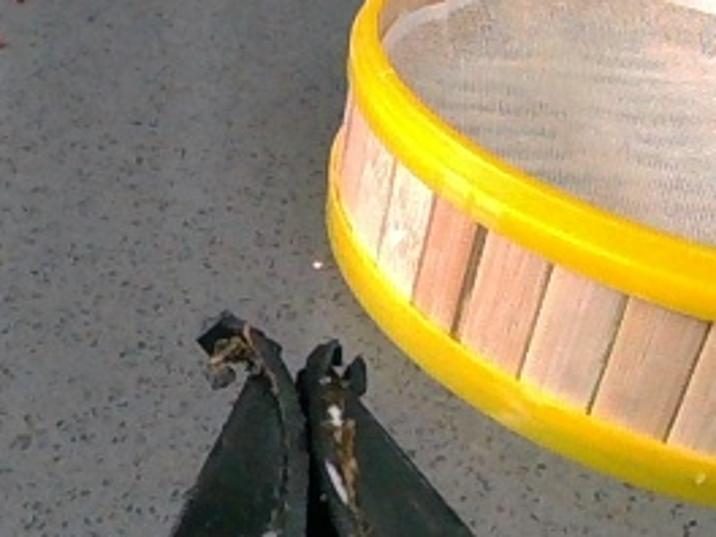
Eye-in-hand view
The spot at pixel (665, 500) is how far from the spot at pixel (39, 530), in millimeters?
146 mm or so.

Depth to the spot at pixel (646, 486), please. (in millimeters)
About 276 mm.

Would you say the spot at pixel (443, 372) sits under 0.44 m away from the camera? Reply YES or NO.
YES

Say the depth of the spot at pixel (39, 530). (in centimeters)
Roughly 23.3 cm from the viewpoint.

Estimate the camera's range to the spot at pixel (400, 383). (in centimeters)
That's 29.3 cm.

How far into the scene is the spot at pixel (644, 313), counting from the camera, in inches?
9.9 in.

